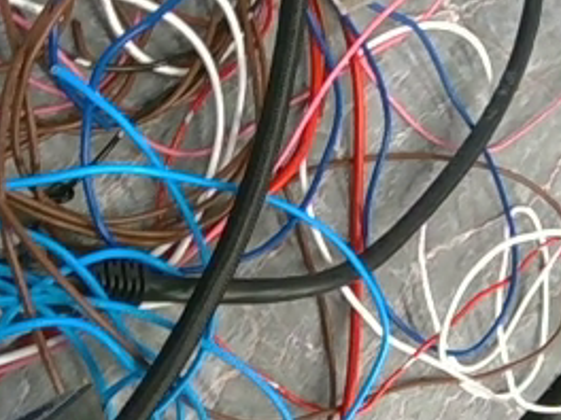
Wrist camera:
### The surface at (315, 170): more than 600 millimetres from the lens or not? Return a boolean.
False

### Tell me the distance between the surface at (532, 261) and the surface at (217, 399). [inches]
5.4 inches.

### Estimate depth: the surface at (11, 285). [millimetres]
169 millimetres.

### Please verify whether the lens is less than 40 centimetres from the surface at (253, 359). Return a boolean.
True

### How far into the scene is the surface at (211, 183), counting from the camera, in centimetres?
19.1 centimetres.

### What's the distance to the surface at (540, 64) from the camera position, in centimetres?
30.3 centimetres.

